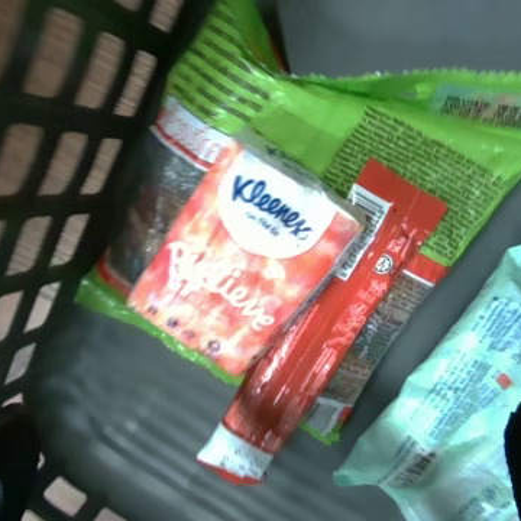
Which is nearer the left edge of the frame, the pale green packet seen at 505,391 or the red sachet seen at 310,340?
the red sachet
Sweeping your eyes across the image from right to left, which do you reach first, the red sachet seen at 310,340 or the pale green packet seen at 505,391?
the pale green packet
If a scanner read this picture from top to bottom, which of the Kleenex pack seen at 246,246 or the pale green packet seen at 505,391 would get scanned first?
the Kleenex pack
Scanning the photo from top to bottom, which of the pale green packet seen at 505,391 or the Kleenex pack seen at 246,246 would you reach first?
the Kleenex pack
